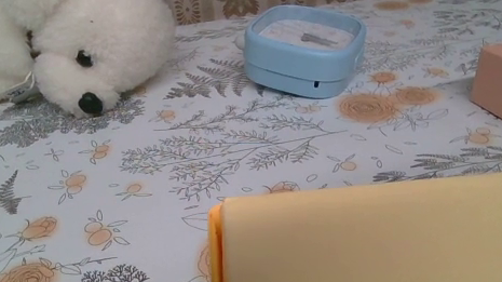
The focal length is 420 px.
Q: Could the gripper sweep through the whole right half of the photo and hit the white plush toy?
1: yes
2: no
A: 2
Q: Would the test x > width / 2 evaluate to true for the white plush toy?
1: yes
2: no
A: 2
